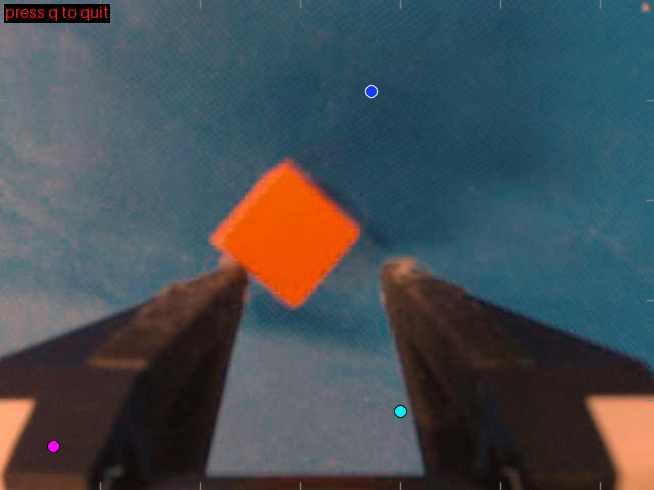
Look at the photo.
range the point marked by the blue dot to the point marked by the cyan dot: 3.7 in
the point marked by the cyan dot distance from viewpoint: 7.9 in
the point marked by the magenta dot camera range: 3.0 in
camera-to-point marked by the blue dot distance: 7.1 in
